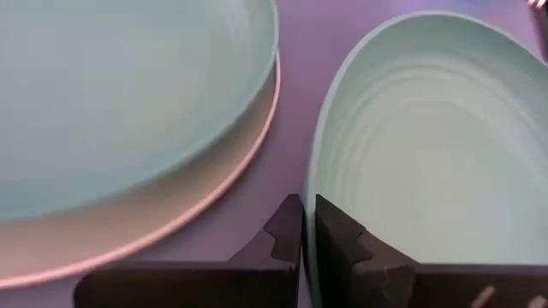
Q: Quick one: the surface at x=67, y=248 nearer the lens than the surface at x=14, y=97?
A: Yep.
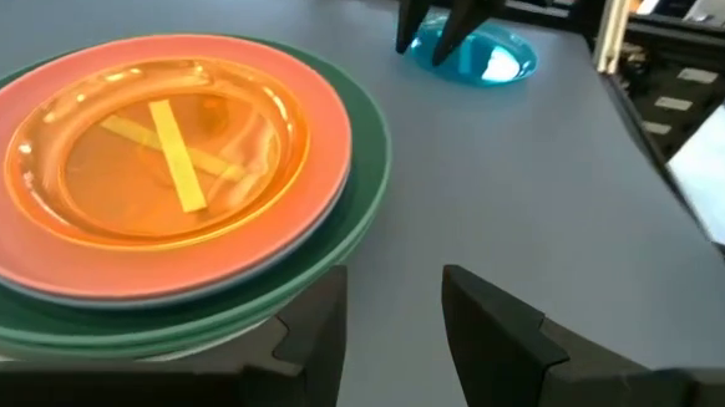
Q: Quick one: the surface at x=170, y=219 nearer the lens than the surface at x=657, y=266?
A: Yep.
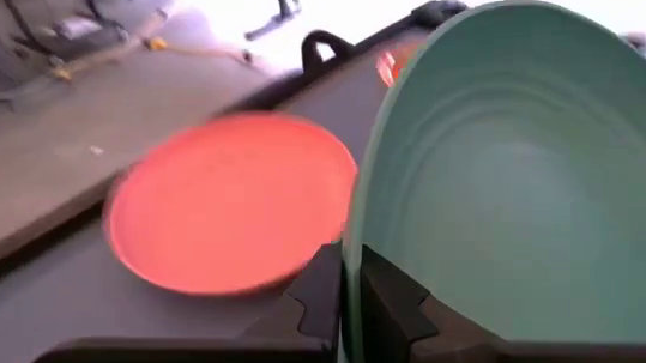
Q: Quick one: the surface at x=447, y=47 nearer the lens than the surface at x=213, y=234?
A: Yep.
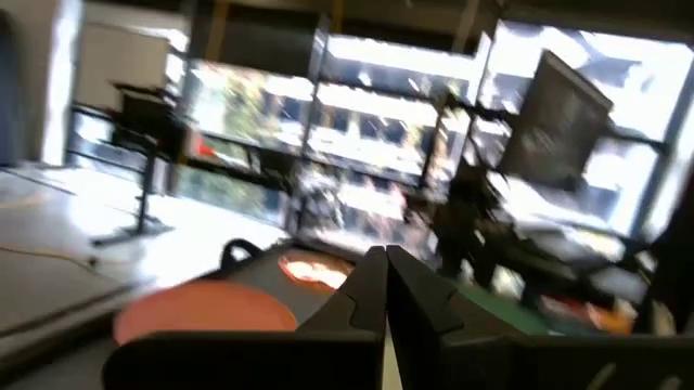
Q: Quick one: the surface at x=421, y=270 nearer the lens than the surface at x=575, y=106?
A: Yep.
